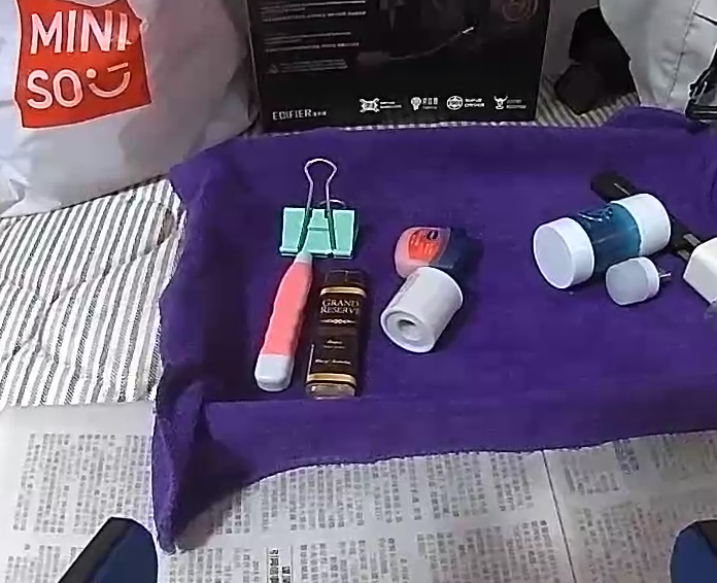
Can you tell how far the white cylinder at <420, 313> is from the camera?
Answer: 0.289m
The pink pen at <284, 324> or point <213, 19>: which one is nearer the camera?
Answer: the pink pen at <284, 324>
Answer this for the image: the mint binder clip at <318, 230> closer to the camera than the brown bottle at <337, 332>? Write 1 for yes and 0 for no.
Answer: 0
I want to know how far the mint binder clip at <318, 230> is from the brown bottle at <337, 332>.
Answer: 0.075m
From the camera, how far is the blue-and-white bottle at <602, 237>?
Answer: 0.311m
